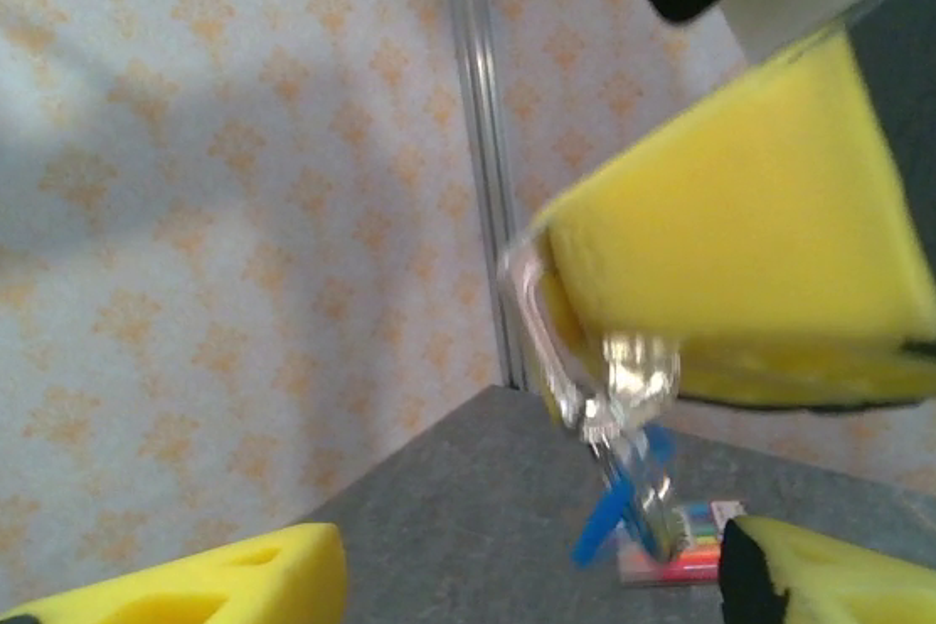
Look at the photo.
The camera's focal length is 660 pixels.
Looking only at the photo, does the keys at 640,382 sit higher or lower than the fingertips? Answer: In the photo, the keys at 640,382 appears higher than the fingertips.
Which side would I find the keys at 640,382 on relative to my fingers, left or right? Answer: For the keys at 640,382, it's right.
